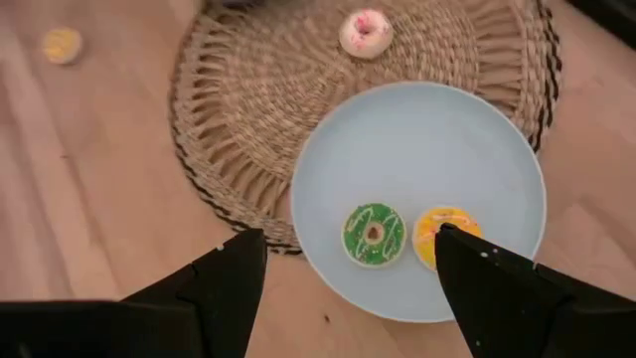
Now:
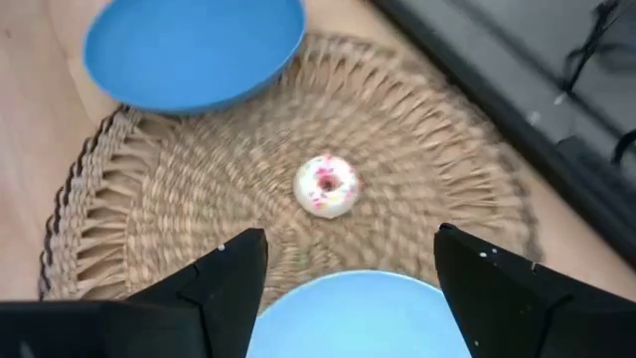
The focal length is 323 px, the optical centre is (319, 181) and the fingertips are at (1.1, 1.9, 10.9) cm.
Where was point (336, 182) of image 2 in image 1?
[372, 26]
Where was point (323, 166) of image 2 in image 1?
[361, 17]
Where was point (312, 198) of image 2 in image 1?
[353, 41]
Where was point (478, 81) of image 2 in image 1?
out of view
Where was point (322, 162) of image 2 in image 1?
[360, 15]
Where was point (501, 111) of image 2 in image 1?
out of view
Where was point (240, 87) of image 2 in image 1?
out of view
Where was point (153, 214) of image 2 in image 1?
[237, 78]
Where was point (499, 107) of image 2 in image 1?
out of view
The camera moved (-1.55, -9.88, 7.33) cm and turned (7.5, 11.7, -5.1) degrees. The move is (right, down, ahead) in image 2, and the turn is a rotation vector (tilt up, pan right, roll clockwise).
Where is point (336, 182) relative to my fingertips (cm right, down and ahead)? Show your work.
In image 1: (372, 26)
Lens distortion: small
Corrected for the turn = (372, 26) rotated by (-7.5, -11.7, 5.1) degrees = (315, 79)
Parallax in y = 79 - 182 = -103 px
Pixels from centre = 79 - 181 = -102 px
Depth = (focal length * move down - pixels from centre * move ahead) / parallax = (323 * (-9.88) - (-102) * 7.33) / (-103) = (-3191.24 - (-747.66)) / (-103) = -2443.58 / (-103) = 23.7 cm
Right of the camera = (x - centre x) * depth / focal length = (336 - 319) * 23.7 / 323 = 1.2 cm
Down from the camera = (y - centre y) * depth / focal length = (182 - 181) * 23.7 / 323 = 0.1 cm
From the fingertips = (right, down, depth) - fingertips = (1.2, 0.1, 23.7) - (1.1, 1.9, 10.9) = (0.1, -1.8, 12.8) cm
Between the fingers? no
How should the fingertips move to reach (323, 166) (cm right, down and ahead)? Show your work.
In image 1: (361, 17)
Lens distortion: small
Corrected for the turn = (361, 17) rotated by (-7.5, -11.7, 5.1) degrees = (306, 70)
Parallax in y = 70 - 166 = -96 px
Pixels from centre = 70 - 181 = -111 px
Depth = (focal length * move down - pixels from centre * move ahead) / parallax = (323 * (-9.88) - (-111) * 7.33) / (-96) = (-3191.24 - (-813.63)) / (-96) = -2377.61 / (-96) = 24.8 cm
Right of the camera = (x - centre x) * depth / focal length = (323 - 319) * 24.8 / 323 = 0.3 cm
Down from the camera = (y - centre y) * depth / focal length = (166 - 181) * 24.8 / 323 = -1.2 cm
From the fingertips = (right, down, depth) - fingertips = (0.3, -1.2, 24.8) - (1.1, 1.9, 10.9) = (-0.8, -3.1, 13.9) cm
Between the fingers? no
